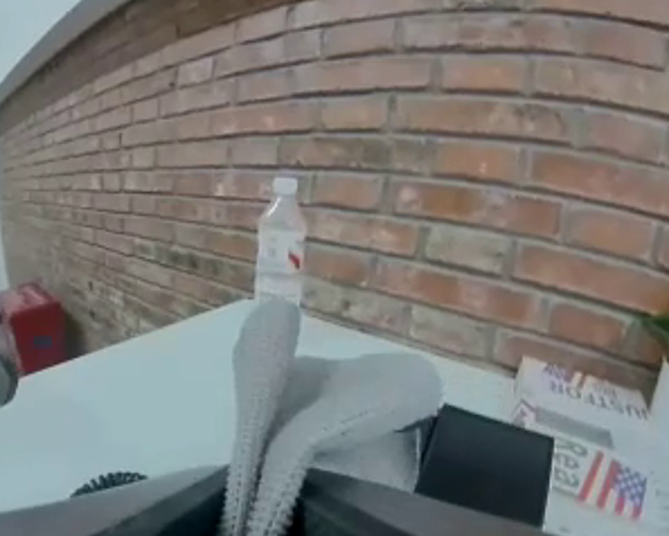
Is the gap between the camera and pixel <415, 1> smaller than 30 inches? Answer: Yes
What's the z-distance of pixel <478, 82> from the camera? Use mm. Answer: 434 millimetres.
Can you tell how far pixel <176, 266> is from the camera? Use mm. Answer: It's 751 millimetres away.
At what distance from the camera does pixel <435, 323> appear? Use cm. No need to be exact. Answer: Its depth is about 51 centimetres.
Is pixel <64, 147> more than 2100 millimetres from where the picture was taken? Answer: No
